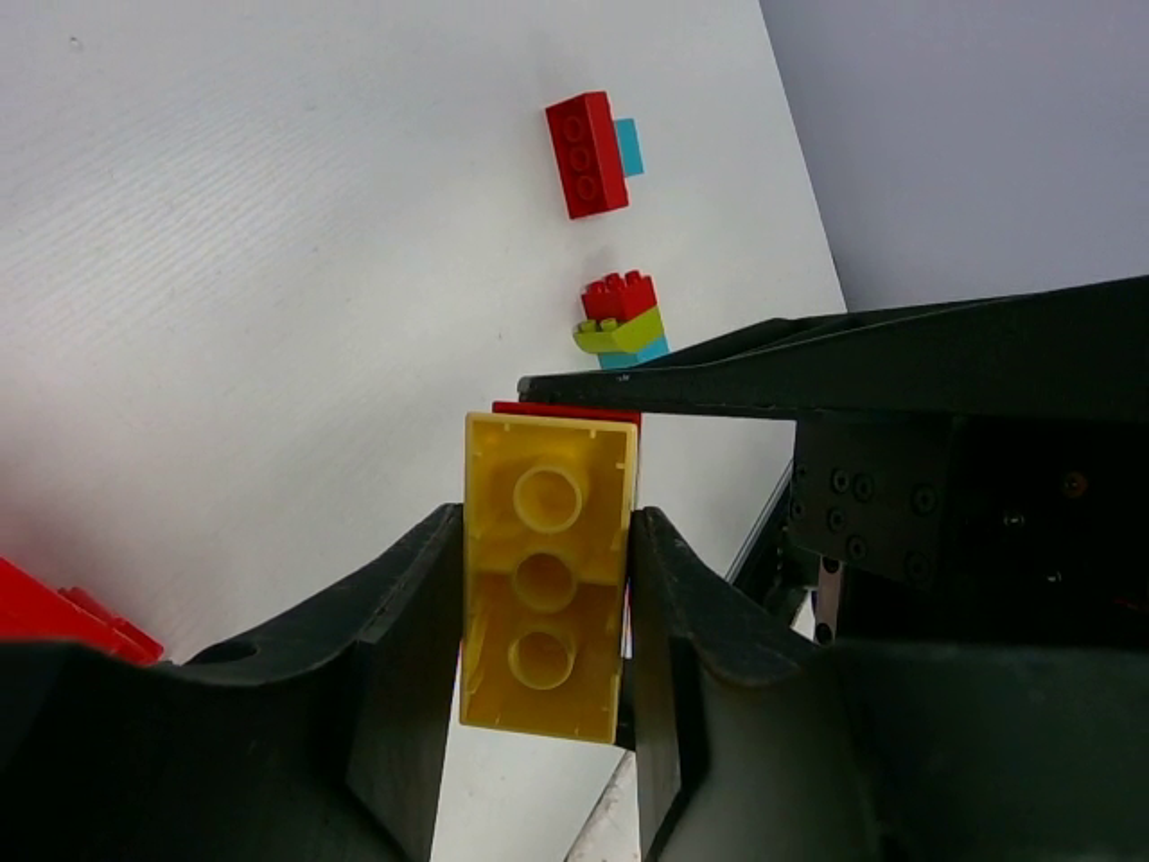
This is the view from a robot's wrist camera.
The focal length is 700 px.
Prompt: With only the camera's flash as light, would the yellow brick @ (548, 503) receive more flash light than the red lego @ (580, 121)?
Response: yes

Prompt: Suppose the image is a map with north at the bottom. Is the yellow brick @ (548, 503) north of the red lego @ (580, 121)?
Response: yes

